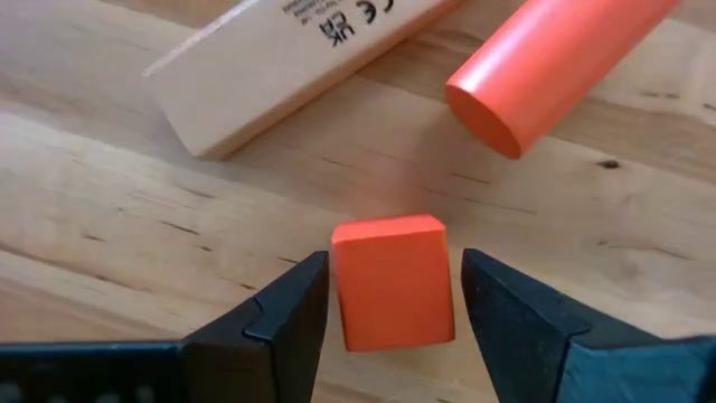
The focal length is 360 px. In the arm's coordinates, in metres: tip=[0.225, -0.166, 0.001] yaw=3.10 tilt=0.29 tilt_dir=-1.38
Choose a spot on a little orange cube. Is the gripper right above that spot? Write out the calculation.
Little orange cube: pixel (392, 281)
Spot straight below the gripper: (400, 265)
Gap right in the image ≈ -0.003 m
Gap up in the image ≈ 0.000 m
Image right, in the arm's axes = (cos(yaw), sin(yaw)) = (cos(3.10), sin(3.10)) = (-0.999, 0.042)
Image up, in the arm's axes = (-sin(yaw), cos(yaw)) = (-0.042, -0.999)
Move = gap right × image right + gap up × image up = -0.003 × (-0.999, 0.042) + 0.000 × (-0.042, -0.999) = (0.003, 0.000) m
Target = tip + move = (0.225, -0.166) + (0.003, 0.000) = (0.228, -0.166) m
Length of the move = √(0.003² + 0.000²) = 0.003 m
Lined up (within 0.02 m)? 0.003 < 0.02, so yes
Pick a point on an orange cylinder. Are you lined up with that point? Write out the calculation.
Orange cylinder: pixel (556, 63)
Spot straight below the gripper: (400, 265)
Gap right in the image ≈ 0.039 m
Gap up in the image ≈ 0.056 m
Image right, in the arm's axes = (cos(yaw), sin(yaw)) = (cos(3.10), sin(3.10)) = (-0.999, 0.042)
Image up, in the arm's axes = (-sin(yaw), cos(yaw)) = (-0.042, -0.999)
Move = gap right × image right + gap up × image up = 0.039 × (-0.999, 0.042) + 0.056 × (-0.042, -0.999) = (-0.041, -0.054) m
Target = tip + move = (0.225, -0.166) + (-0.041, -0.054) = (0.184, -0.220) m
Length of the move = √((-0.041)² + (-0.054)²) = 0.068 m
Lined up (within 0.02 m)? 0.068 ≥ 0.02, so no
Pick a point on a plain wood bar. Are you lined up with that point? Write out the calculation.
Plain wood bar: pixel (293, 58)
Spot straight below the gripper: (400, 265)
Gap right in the image ≈ -0.031 m
Gap up in the image ≈ 0.060 m
Image right, in the arm's axes = (cos(yaw), sin(yaw)) = (cos(3.10), sin(3.10)) = (-0.999, 0.042)
Image up, in the arm's axes = (-sin(yaw), cos(yaw)) = (-0.042, -0.999)
Move = gap right × image right + gap up × image up = -0.031 × (-0.999, 0.042) + 0.060 × (-0.042, -0.999) = (0.028, -0.061) m
Target = tip + move = (0.225, -0.166) + (0.028, -0.061) = (0.253, -0.227) m
Length of the move = √(0.028² + (-0.061)²) = 0.067 m
Lined up (within 0.02 m)? 0.067 ≥ 0.02, so no
